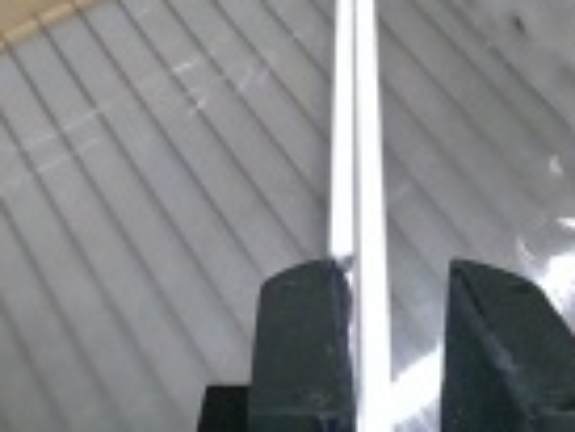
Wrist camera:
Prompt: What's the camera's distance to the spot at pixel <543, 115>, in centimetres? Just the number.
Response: 21.4

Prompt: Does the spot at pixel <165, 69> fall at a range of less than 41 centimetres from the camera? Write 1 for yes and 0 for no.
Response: 1

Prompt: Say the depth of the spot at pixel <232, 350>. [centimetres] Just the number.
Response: 19.2

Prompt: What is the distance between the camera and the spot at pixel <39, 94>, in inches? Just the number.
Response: 9.2

